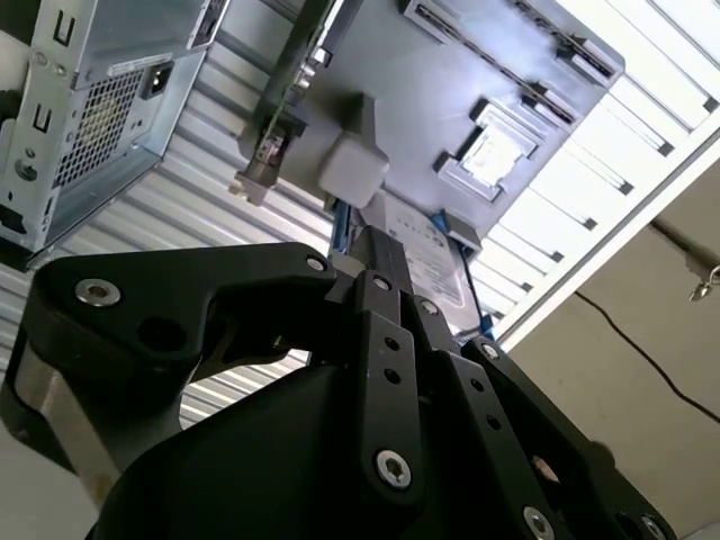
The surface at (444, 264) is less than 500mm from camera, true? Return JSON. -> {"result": true}
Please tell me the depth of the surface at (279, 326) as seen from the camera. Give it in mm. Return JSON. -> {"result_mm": 108}
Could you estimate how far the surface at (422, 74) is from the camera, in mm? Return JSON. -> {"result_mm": 317}
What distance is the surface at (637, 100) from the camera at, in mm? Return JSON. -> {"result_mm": 331}
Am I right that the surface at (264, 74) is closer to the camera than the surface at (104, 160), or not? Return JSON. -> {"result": false}
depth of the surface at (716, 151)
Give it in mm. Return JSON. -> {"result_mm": 349}
